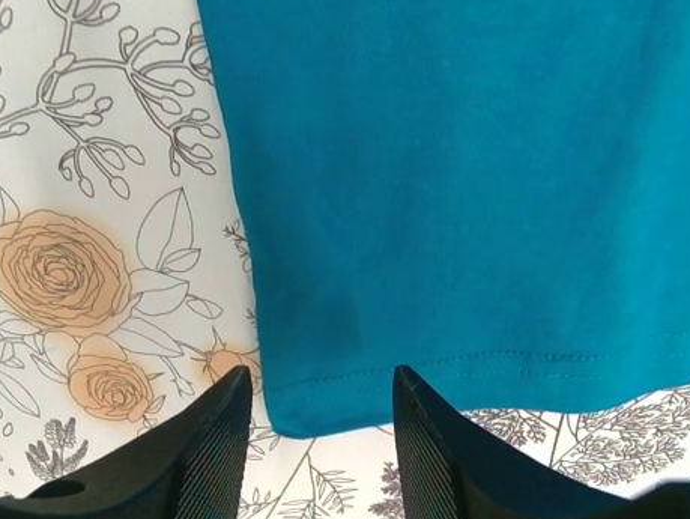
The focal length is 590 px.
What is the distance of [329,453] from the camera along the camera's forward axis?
0.20 meters

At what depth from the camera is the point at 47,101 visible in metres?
0.14

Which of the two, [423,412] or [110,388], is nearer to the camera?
[423,412]

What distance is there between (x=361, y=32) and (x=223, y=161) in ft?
0.14

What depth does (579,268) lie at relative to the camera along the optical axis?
159 mm

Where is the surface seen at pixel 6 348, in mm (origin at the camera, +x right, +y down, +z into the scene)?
(-101, 26, 170)

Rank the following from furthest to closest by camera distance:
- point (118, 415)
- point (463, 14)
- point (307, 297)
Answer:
1. point (118, 415)
2. point (307, 297)
3. point (463, 14)

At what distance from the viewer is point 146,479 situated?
0.239ft

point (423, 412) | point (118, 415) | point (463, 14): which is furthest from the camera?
point (118, 415)

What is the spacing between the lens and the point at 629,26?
0.13m

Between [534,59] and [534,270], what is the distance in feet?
0.18

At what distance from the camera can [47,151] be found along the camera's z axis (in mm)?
142

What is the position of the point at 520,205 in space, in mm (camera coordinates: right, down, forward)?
(44, -13, 151)

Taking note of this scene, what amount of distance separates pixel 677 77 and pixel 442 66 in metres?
0.05

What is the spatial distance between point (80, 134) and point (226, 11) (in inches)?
1.82

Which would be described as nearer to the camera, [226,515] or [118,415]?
[226,515]

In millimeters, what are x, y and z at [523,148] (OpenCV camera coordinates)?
(43, -26, 144)

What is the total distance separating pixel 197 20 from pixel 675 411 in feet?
0.60

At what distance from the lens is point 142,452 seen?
0.09m

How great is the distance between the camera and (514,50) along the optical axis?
0.439ft

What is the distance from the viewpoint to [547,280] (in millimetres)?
161

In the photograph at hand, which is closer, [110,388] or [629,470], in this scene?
[110,388]

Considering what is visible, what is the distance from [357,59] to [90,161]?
0.225 ft
